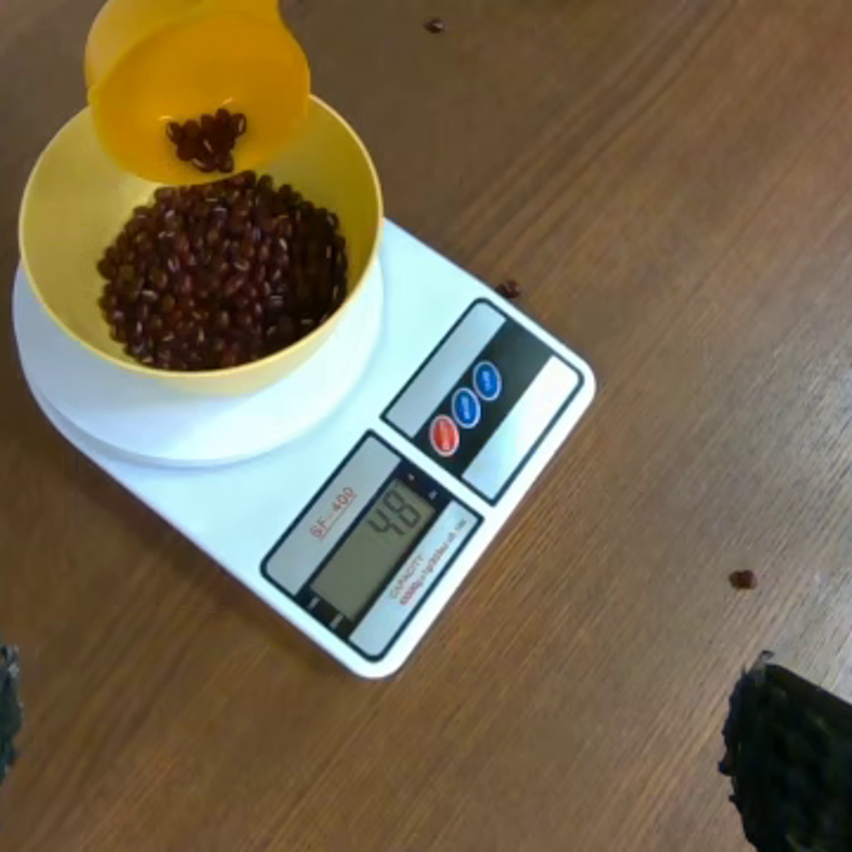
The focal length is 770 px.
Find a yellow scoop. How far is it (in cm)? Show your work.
Location: (185, 57)
Endpoints: (88, 92), (308, 92)
Span in the image = 308 - 88 = 220 px
Real span ≈ 6.1 cm
Depth = focal length * real span / span in the image = 770 * 6.1 / 220 = 21.4 cm
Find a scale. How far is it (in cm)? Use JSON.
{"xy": [344, 481], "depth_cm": 29.0}
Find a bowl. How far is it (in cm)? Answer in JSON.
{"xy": [81, 199], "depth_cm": 27.8}
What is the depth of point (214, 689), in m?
0.286
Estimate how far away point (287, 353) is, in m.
0.239
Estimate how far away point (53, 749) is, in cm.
27.8
